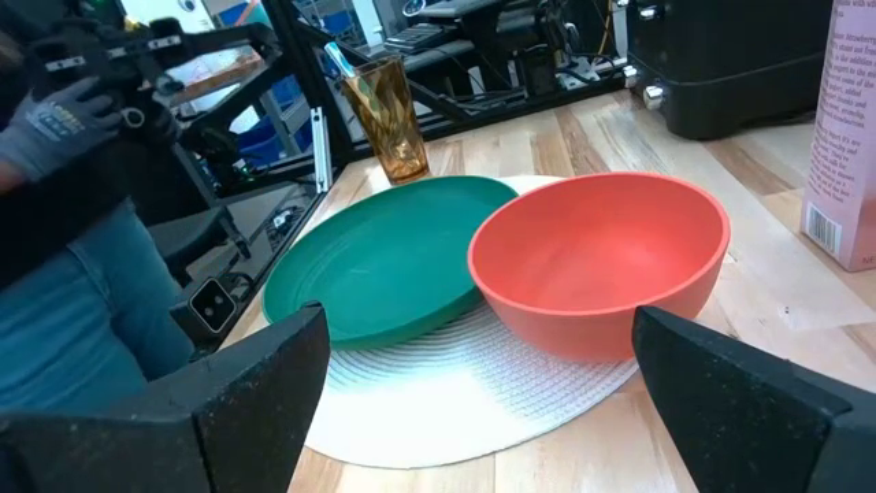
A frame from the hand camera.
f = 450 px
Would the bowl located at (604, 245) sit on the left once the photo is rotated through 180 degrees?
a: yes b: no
a
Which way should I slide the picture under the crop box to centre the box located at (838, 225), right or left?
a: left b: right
a
